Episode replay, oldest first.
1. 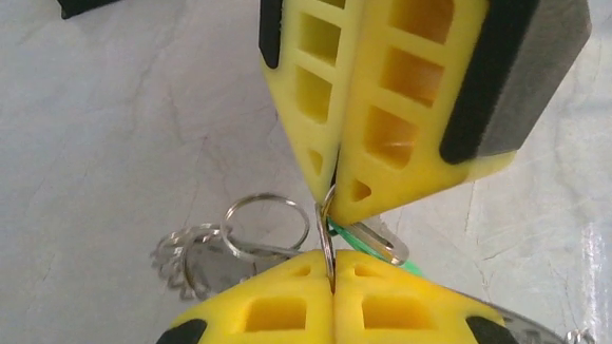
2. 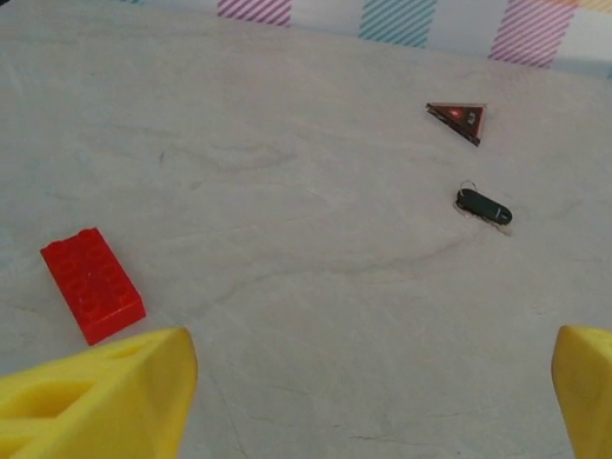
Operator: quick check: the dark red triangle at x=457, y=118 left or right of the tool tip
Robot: Right.
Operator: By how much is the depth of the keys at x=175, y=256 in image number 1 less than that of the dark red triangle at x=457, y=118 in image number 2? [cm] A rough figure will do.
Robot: 22 centimetres.
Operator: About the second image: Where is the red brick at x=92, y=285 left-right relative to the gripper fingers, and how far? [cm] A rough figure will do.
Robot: Left by 16 centimetres.
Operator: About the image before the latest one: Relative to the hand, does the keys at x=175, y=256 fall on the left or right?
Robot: Left.
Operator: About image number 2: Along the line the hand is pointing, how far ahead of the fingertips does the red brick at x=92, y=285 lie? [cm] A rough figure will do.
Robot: 14 centimetres.
